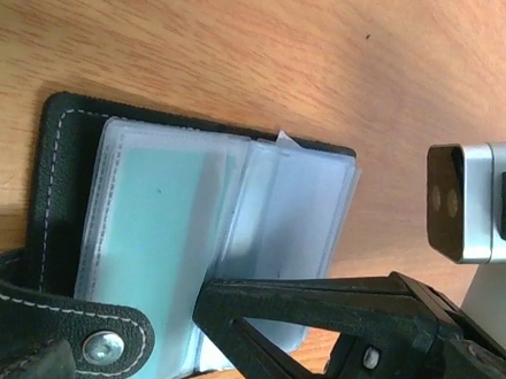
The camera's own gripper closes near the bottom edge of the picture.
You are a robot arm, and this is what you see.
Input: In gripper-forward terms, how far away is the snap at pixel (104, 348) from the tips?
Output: Still 1.1 cm.
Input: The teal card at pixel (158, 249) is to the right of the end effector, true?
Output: No
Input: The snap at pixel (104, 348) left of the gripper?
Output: Yes
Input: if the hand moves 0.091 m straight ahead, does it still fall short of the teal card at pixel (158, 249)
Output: No
